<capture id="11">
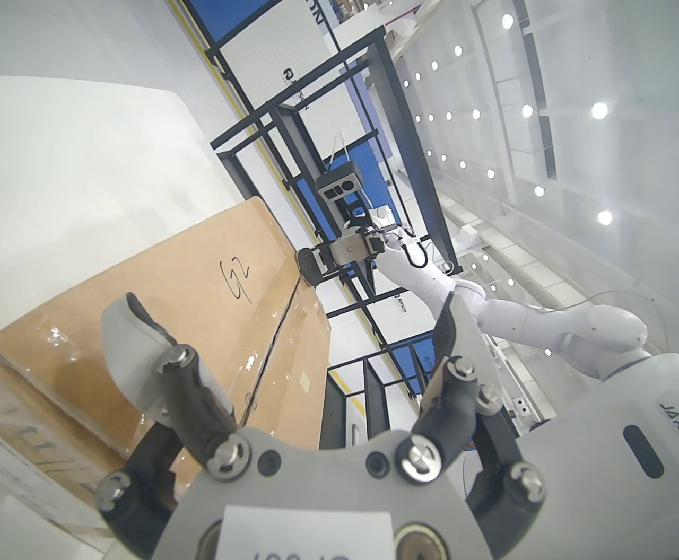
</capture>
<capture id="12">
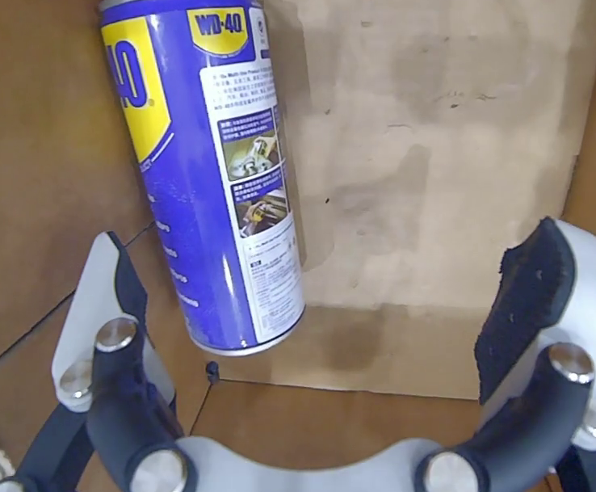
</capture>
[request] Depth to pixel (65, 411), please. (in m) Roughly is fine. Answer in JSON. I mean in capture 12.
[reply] {"result_m": 0.1}
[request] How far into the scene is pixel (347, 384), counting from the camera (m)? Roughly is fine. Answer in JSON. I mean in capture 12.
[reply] {"result_m": 0.3}
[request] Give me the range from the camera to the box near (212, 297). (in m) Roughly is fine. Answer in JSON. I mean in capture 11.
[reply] {"result_m": 0.2}
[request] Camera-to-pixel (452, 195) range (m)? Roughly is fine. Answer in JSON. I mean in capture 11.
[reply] {"result_m": 6.0}
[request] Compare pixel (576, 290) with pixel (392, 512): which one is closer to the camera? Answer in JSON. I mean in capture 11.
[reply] {"result": "pixel (392, 512)"}
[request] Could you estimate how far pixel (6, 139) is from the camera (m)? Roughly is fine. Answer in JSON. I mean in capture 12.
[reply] {"result_m": 0.1}
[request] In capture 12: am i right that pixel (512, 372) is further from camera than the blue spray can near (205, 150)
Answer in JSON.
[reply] {"result": false}
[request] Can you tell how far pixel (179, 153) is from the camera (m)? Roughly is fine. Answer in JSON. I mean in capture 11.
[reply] {"result_m": 0.5}
